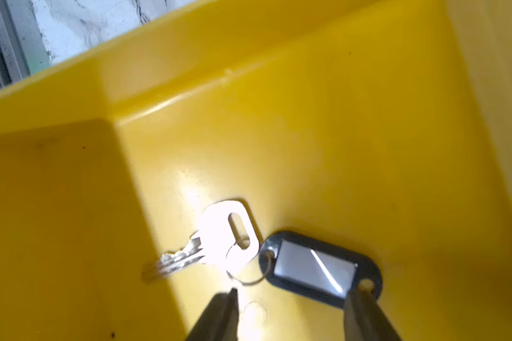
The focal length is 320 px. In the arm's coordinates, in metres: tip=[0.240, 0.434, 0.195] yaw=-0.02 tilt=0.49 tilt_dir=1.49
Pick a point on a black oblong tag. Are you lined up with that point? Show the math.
Black oblong tag: pixel (320, 268)
Where the gripper would land: (282, 273)
Gap right in the picture ≈ 0.014 m
Gap up in the picture ≈ 0.002 m
Picture right, in the arm's axes = (cos(yaw), sin(yaw)) = (cos(-0.02), sin(-0.02)) = (1.000, -0.020)
Picture up, in the arm's axes = (-sin(yaw), cos(yaw)) = (0.020, 1.000)
Move = gap right * picture right + gap up * picture up = 0.014 * (1.000, -0.020) + 0.002 * (0.020, 1.000) = (0.014, 0.002) m
Target = tip + move = (0.240, 0.434) + (0.014, 0.002) = (0.254, 0.436) m
Distance to move = sqrt(0.014^2 + 0.002^2) = 0.014 m
Lined up (within 0.02 m)? 0.014 < 0.02, so yes
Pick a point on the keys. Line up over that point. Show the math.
Keys: pixel (219, 238)
Where the gripper would land: (282, 273)
Gap right in the picture ≈ -0.025 m
Gap up in the picture ≈ 0.010 m
Picture right, in the arm's axes = (cos(yaw), sin(yaw)) = (cos(-0.02), sin(-0.02)) = (1.000, -0.020)
Picture up, in the arm's axes = (-sin(yaw), cos(yaw)) = (0.020, 1.000)
Move = gap right * picture right + gap up * picture up = -0.025 * (1.000, -0.020) + 0.010 * (0.020, 1.000) = (-0.025, 0.011) m
Target = tip + move = (0.240, 0.434) + (-0.025, 0.011) = (0.215, 0.445) m
Distance to move = sqrt((-0.025)^2 + 0.011^2) = 0.027 m
Lined up before moving (within 0.02 m)? 0.027 >= 0.02, so no
